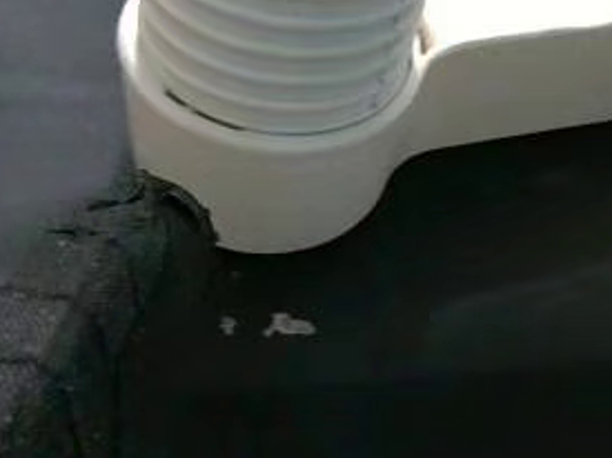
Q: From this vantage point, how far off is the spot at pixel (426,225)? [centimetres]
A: It's 15.8 centimetres away.
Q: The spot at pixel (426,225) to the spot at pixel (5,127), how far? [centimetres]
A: approx 7.4 centimetres
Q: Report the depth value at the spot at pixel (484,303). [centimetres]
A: The camera is 15.0 centimetres from the spot at pixel (484,303).
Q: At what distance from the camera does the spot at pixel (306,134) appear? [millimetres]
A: I'd say 136 millimetres.
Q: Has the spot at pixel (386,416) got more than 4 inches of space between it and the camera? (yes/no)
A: yes
